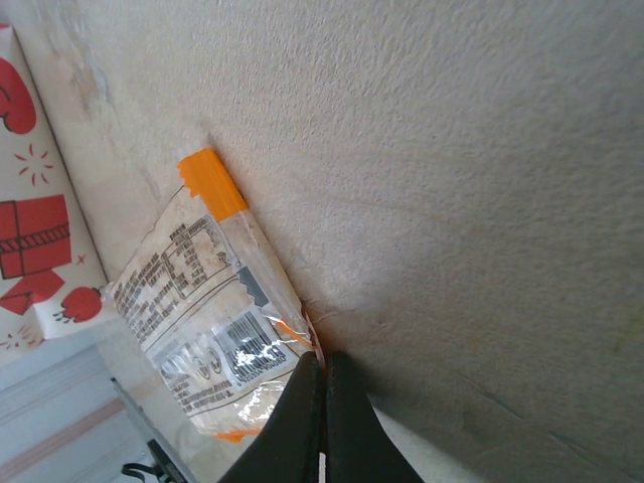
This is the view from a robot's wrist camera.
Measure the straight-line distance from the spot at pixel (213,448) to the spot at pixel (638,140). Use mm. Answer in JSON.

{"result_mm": 273}

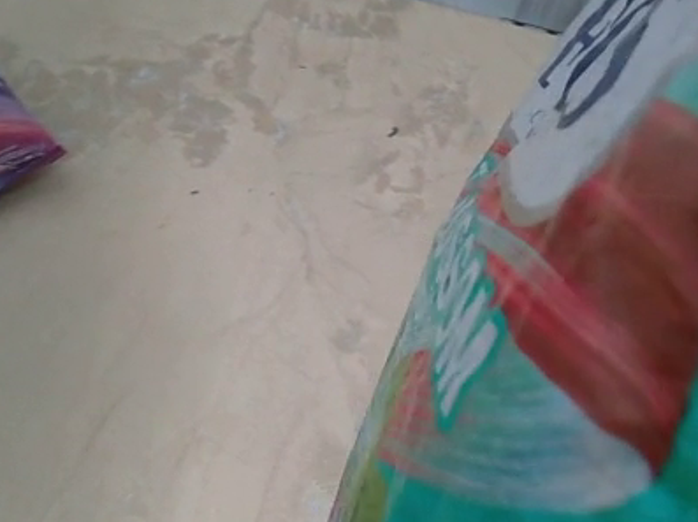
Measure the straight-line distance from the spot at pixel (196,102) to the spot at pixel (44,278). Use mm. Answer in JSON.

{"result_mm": 162}

